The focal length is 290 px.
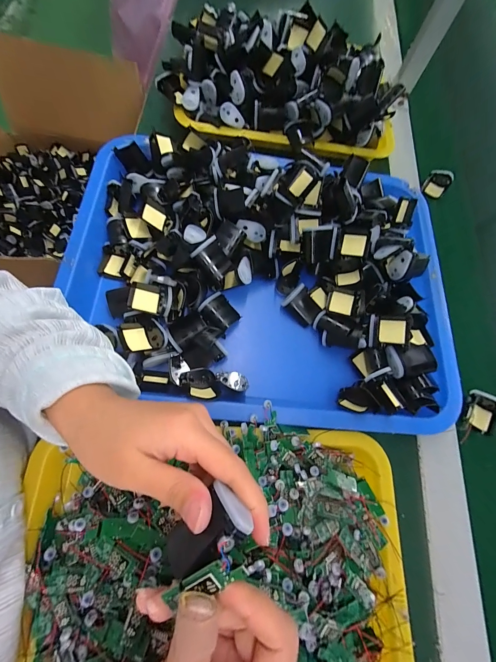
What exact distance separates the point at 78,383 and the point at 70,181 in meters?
0.87

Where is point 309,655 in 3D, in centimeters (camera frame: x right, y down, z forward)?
(4.5, 23.4, 20.8)

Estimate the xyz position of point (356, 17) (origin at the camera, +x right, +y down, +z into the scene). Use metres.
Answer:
(0.270, -0.779, 0.717)

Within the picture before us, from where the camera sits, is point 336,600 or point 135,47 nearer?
point 336,600

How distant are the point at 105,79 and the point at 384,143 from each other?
78.1 centimetres

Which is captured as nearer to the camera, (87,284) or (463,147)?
(87,284)

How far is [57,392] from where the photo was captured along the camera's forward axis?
181 mm

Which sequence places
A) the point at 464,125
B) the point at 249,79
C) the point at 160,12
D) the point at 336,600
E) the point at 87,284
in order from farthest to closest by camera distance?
the point at 160,12, the point at 464,125, the point at 249,79, the point at 87,284, the point at 336,600

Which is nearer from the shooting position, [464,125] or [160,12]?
[464,125]

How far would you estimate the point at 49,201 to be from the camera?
758 mm

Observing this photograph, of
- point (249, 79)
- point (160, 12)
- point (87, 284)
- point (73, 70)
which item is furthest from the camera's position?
point (73, 70)

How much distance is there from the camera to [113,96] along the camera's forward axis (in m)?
0.84

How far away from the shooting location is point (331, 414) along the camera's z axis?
28.9 centimetres

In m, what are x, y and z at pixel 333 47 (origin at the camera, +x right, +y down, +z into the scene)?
(0.127, -0.421, 0.428)

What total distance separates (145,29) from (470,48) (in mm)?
743

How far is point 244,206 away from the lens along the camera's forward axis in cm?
32.1

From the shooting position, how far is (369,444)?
28.9 cm

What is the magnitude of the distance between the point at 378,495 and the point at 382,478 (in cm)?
1.6

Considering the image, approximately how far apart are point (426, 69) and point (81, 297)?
2.133 ft

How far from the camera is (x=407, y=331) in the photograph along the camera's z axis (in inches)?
12.51

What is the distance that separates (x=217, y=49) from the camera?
15.38 inches

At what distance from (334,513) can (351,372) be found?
0.15 meters

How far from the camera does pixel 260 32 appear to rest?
39.3 cm
